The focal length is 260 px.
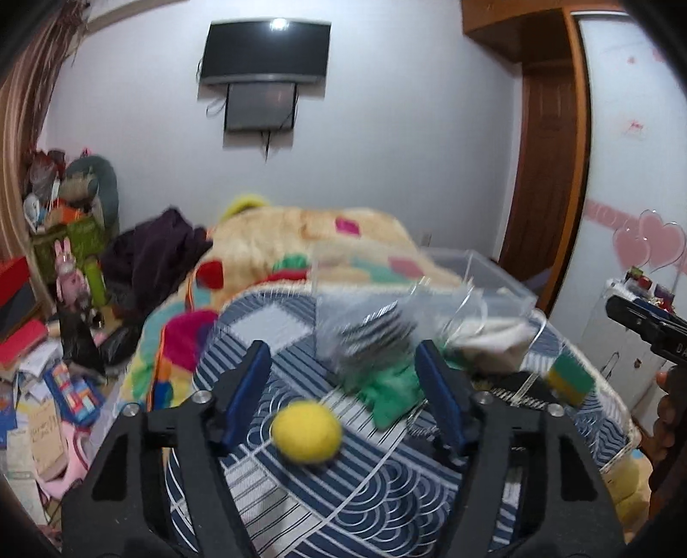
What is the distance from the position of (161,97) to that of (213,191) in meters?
0.720

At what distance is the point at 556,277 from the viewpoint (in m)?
1.041

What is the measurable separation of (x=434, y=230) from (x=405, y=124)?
2.714 feet

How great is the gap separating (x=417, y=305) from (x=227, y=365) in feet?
0.616

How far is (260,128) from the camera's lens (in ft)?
3.999

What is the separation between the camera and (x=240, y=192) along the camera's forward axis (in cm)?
141.0

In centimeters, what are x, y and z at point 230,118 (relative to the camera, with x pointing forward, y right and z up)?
(114.1, -61.2, 85.5)

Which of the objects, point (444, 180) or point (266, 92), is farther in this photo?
point (444, 180)

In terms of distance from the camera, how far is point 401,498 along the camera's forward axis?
0.127 meters

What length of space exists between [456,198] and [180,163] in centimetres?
191.9

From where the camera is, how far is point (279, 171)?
1426mm

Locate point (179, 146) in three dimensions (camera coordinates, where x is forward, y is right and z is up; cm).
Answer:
(116.4, -94.4, 75.4)

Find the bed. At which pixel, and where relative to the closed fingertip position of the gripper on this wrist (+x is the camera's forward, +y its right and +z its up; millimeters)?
(387, 481), offset (11, 30, -107)

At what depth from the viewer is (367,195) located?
5.401 ft

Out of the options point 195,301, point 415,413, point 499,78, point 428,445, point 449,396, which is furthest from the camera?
point 499,78

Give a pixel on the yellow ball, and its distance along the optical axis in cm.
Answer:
[307, 432], 14.3 cm

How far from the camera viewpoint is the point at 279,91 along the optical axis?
45.31 inches

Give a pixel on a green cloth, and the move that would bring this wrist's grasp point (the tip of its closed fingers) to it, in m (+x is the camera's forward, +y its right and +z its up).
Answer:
(393, 393), offset (0.064, 0.040, -0.058)

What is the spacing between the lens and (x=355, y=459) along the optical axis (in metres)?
0.158
